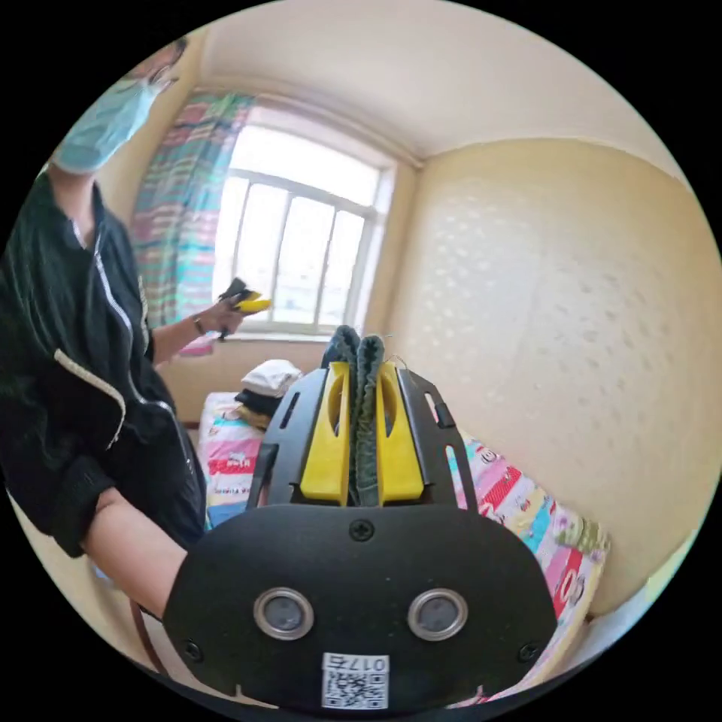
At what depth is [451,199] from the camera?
151.4 centimetres

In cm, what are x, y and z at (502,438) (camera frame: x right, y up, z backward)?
(100.7, -50.3, -127.2)

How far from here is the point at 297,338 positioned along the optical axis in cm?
182.5

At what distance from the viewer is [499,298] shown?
130.1 cm

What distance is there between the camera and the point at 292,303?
1.927m

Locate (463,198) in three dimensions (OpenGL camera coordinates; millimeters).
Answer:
(919, 1533, -1408)

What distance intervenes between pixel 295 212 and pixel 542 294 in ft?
7.012

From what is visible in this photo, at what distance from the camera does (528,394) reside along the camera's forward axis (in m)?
1.135

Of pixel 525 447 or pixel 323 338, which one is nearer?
pixel 525 447

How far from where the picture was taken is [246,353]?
1642mm

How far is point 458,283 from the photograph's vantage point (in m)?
1.579

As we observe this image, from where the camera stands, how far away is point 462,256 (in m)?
1.524

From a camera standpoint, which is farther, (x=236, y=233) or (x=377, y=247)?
(x=377, y=247)

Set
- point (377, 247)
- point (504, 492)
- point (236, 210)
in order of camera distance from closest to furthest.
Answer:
point (504, 492) < point (236, 210) < point (377, 247)

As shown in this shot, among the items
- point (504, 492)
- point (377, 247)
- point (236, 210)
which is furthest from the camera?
point (377, 247)

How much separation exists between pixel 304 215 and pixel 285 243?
343 millimetres

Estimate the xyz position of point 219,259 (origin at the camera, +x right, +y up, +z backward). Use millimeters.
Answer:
(-1231, 937, -1430)

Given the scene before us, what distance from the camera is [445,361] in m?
1.719

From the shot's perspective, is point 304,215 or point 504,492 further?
point 304,215

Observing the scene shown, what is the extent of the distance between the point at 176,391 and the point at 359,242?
232.7cm

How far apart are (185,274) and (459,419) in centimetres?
238.4

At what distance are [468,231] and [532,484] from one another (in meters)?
1.976

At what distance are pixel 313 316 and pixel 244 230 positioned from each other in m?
1.064
